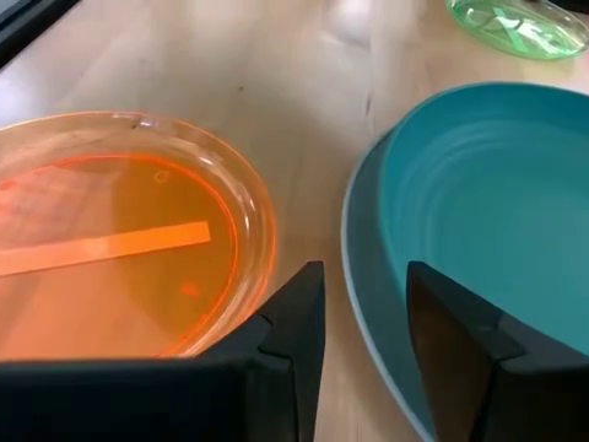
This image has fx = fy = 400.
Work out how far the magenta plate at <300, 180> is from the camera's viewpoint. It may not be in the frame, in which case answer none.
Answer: none
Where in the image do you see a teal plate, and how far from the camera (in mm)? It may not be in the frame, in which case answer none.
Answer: <560, 233>, 210 mm
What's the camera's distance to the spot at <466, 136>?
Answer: 240 mm.
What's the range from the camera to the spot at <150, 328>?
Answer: 159 mm.
